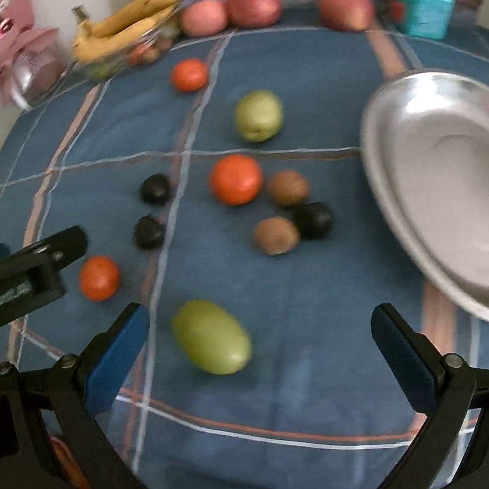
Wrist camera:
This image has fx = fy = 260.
<question>Is this statement false or true: the orange at pixel (235,175) is not to the right of the dark fruit at pixel (313,219)?</question>
<answer>true</answer>
<question>If a scanner moves across this frame right to left, which of the dark fruit at pixel (313,219) or the orange at pixel (235,175) gets scanned earlier?</question>
<answer>the dark fruit</answer>
